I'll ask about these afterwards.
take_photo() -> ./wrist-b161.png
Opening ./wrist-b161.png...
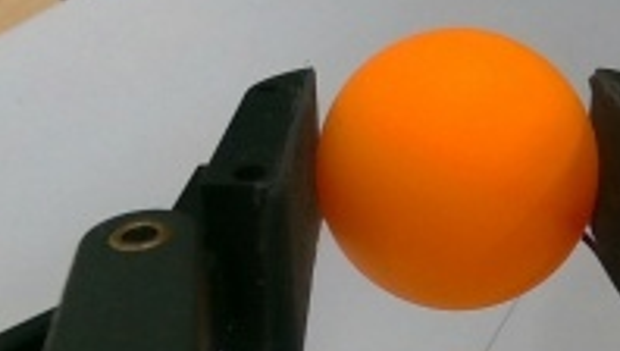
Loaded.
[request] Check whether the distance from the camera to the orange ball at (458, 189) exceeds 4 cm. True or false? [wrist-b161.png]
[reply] True.
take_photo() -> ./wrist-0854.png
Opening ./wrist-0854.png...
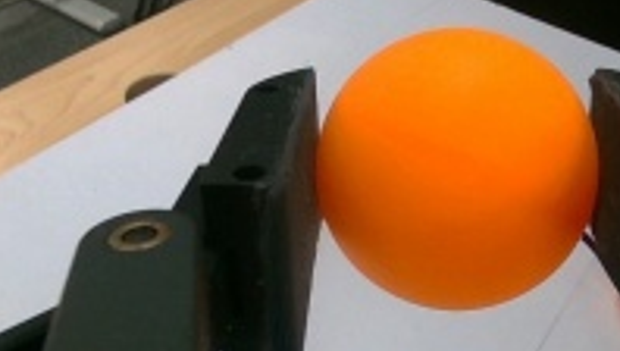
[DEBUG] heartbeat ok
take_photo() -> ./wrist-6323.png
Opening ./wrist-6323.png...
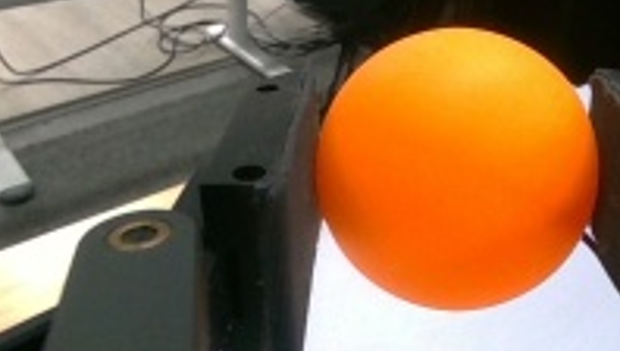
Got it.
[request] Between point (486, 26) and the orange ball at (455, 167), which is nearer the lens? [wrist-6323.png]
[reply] Going with the orange ball at (455, 167).
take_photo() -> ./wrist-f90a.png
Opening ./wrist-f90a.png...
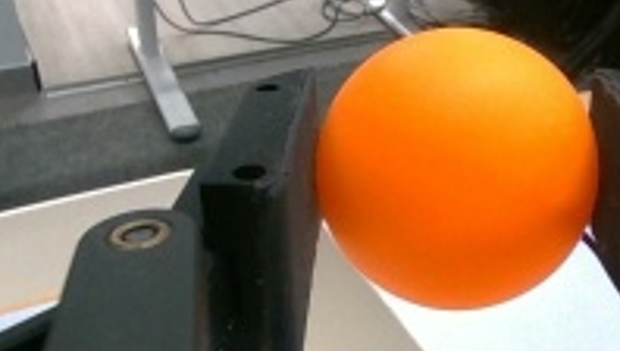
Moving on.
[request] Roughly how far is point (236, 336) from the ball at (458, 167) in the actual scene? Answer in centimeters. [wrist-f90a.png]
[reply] Estimated: 3.7 cm.
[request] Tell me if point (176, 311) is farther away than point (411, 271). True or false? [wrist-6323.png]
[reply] False.
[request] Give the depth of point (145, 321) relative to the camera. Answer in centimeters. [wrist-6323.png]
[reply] It's 6.5 cm away.
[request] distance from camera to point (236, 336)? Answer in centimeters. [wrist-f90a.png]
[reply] 8.8 cm, roughly.
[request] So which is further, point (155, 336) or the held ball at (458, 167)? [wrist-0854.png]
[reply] Looks like the held ball at (458, 167).
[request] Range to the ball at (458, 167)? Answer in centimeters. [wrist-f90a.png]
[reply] I'd say 9.3 cm.
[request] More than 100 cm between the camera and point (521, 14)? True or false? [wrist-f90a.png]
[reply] True.
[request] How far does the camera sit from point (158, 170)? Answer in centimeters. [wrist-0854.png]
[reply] It's 41.1 cm away.
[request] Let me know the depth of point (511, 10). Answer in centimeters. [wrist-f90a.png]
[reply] Roughly 208.8 cm.
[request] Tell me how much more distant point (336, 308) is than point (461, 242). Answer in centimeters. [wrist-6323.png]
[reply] Point (336, 308) is farther by 32.5 cm.
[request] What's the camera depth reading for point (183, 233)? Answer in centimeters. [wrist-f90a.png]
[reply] 7.8 cm from the camera.
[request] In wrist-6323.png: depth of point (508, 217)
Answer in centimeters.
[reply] The camera is 9.2 cm from point (508, 217).
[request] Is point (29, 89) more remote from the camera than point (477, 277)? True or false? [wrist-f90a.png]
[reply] True.
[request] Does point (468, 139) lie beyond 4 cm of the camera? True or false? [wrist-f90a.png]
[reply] True.
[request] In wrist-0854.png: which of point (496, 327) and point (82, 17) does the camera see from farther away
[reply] That would be point (82, 17).
